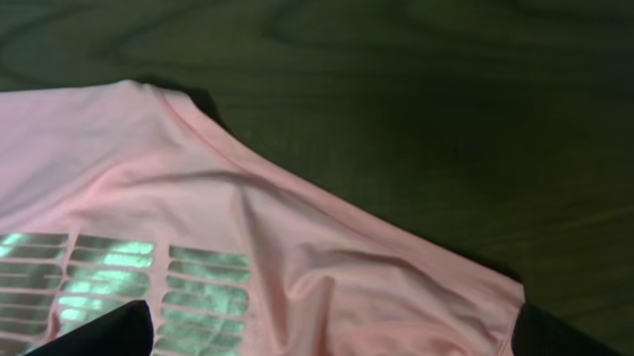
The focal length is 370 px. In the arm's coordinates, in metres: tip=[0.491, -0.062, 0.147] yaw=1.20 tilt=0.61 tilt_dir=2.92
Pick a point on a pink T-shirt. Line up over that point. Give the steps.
Pink T-shirt: at (318, 311)
Spot straight below the gripper: (356, 290)
Gap right in the image ≈ -0.026 m
Gap up in the image ≈ -0.013 m
Image right, in the arm's axes = (cos(yaw), sin(yaw)) = (cos(1.20), sin(1.20)) = (0.362, 0.932)
Image up, in the arm's axes = (-sin(yaw), cos(yaw)) = (-0.932, 0.362)
Move = gap right · image right + gap up · image up = -0.026 · (0.362, 0.932) + (-0.013) · (-0.932, 0.362) = (0.003, -0.029) m
Target = tip + move = (0.491, -0.062) + (0.003, -0.029) = (0.494, -0.091) m
Distance to move = √(0.003² + (-0.029)²) = 0.029 m
Lined up before the move (within 0.02 m)? 0.029 ≥ 0.02, so no
